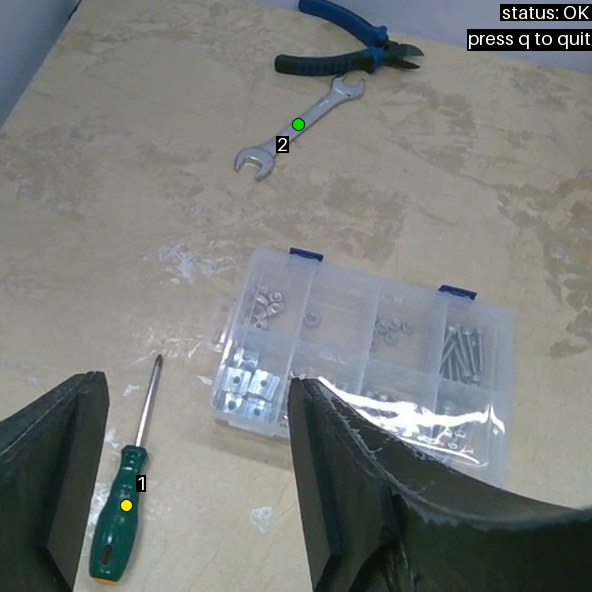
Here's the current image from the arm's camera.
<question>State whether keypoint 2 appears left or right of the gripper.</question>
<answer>right</answer>
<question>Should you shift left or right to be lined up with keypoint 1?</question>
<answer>left</answer>
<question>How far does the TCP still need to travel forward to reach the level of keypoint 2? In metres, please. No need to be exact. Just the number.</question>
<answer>0.39</answer>
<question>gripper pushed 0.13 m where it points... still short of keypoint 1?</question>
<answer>nope</answer>
